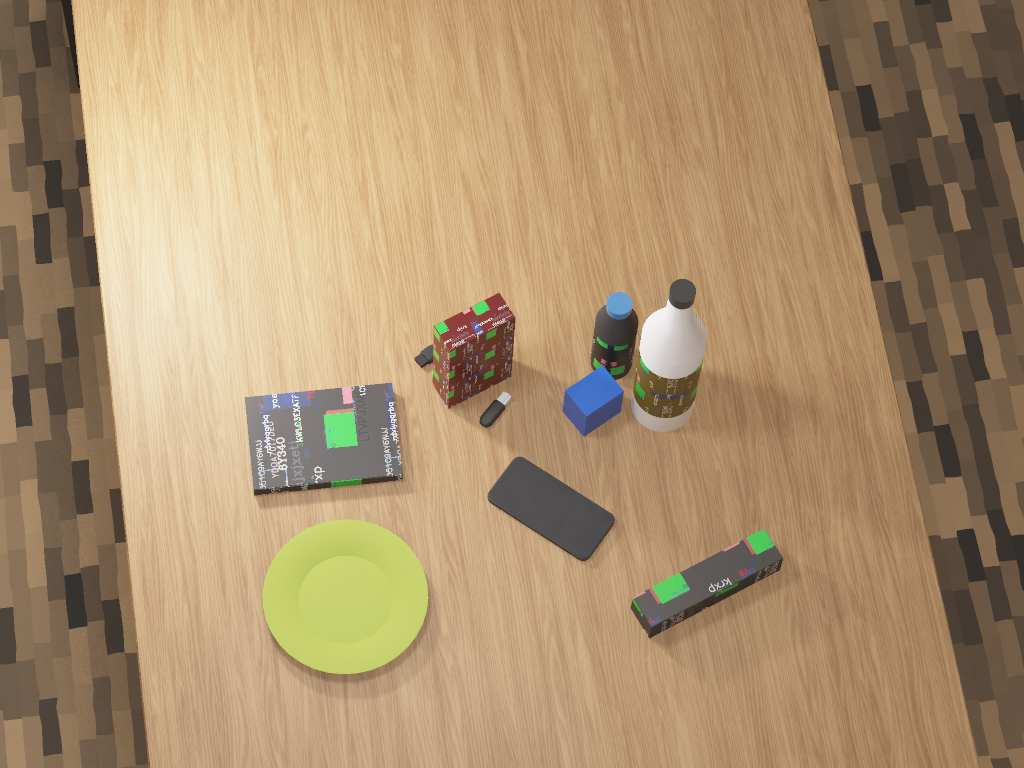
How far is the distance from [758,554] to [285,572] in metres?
0.555

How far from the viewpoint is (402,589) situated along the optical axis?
3468 millimetres

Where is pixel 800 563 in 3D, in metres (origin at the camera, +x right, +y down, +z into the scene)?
(0.342, 0.213, 3.508)

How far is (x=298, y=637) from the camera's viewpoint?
3.436 metres

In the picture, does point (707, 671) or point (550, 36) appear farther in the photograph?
point (550, 36)

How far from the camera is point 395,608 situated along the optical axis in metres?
3.461

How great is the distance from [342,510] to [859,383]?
25.62 inches

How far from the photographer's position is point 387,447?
11.603ft

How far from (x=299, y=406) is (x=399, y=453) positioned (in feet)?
0.444

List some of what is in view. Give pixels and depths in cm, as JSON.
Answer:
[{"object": "plug", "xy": [425, 356], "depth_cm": 359.6}, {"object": "plate", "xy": [345, 596], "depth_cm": 346.7}]

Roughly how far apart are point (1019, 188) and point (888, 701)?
5.231 ft

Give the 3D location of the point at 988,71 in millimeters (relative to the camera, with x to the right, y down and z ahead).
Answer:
(792, -519, 4916)

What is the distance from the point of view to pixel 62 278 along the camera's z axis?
4696mm

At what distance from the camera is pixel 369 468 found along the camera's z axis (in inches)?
138.75

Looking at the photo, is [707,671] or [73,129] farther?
[73,129]

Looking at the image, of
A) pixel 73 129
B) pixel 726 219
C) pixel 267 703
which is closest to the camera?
pixel 267 703

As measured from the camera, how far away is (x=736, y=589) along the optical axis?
347.6cm

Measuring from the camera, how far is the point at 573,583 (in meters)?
3.488
